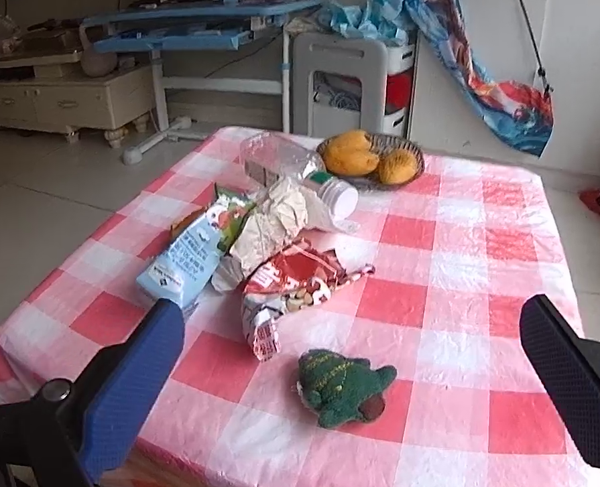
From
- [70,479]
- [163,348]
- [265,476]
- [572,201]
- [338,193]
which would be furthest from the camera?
[572,201]

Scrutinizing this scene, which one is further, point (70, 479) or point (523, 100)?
point (523, 100)

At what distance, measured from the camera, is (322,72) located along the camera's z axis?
51.45 inches

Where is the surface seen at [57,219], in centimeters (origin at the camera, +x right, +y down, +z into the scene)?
(-82.0, -5.3, 121.5)

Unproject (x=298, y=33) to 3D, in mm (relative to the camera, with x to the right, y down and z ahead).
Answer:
(-18, -689, 1241)

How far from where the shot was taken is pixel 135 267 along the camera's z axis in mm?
385

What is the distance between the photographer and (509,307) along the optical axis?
327 mm

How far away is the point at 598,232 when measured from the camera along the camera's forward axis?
1.081m

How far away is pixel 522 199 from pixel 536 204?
0.020 m

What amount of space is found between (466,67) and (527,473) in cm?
117.4

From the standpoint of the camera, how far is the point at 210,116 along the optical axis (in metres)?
1.793

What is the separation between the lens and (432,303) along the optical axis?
1.125ft

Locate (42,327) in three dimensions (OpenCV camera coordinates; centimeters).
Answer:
(-23.0, 8.2, 31.1)

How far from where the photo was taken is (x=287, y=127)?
1480 millimetres

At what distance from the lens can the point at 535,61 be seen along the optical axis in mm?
1042

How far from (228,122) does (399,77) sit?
34.01 inches

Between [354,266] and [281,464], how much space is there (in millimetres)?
205

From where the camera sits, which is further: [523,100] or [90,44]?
[90,44]

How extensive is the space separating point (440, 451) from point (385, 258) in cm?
20.5

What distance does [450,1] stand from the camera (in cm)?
101.2

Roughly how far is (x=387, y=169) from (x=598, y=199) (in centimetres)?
117.4

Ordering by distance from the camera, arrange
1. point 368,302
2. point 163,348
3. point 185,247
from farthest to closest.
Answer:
point 368,302, point 185,247, point 163,348

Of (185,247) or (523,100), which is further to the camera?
(523,100)
